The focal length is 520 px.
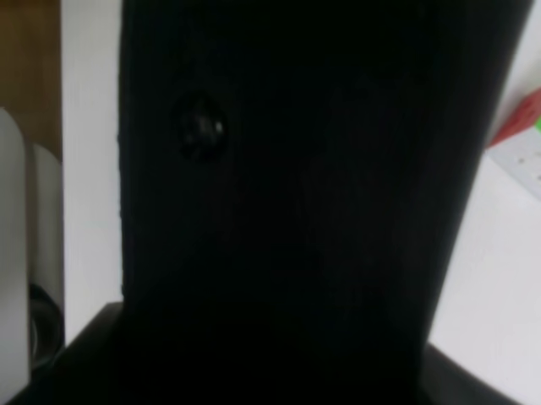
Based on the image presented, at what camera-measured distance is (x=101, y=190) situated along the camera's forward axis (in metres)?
0.324

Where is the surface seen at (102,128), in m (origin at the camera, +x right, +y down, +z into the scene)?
(-0.109, -0.054, 0.329)

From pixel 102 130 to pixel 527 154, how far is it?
0.263 metres

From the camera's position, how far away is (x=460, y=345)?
329 mm

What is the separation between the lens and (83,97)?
1.086 feet

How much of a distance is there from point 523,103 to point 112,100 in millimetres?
264

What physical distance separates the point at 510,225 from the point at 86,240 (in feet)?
0.887

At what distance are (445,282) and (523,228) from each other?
0.065 metres

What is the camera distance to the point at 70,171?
32.4 centimetres

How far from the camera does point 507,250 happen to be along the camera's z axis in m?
0.340

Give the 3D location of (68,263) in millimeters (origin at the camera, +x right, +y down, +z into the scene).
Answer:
(-126, 31, 316)

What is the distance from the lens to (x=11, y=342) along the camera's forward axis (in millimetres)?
447

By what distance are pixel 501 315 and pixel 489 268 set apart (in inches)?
1.19

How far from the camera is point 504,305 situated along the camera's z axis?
1.099ft

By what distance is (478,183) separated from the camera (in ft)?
1.131

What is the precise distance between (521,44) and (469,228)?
0.131 metres

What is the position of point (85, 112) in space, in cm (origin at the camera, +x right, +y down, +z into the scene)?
(-12.0, -6.4, 33.0)

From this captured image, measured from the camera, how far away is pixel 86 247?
1.045 feet
